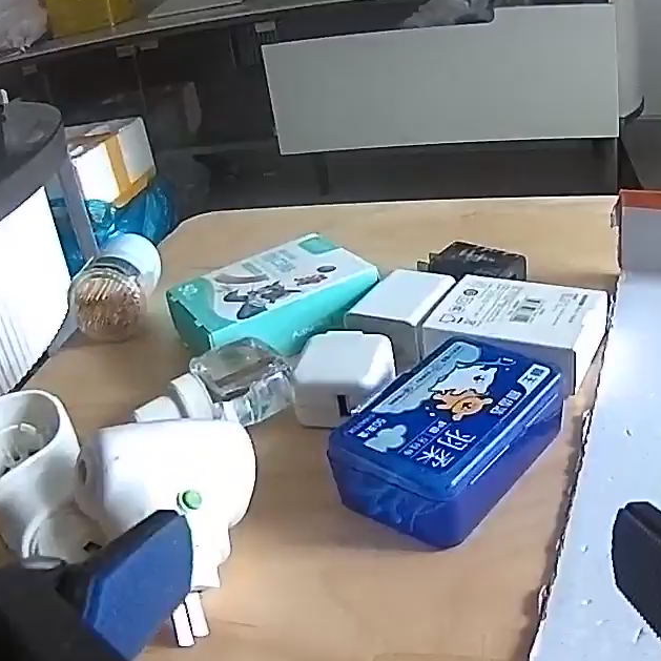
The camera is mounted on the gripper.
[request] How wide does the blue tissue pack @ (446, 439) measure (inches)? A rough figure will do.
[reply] 2
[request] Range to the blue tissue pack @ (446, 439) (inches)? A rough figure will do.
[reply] 11
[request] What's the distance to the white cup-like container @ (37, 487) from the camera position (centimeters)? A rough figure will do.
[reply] 25
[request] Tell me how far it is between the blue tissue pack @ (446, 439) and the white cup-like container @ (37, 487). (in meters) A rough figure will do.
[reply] 0.15
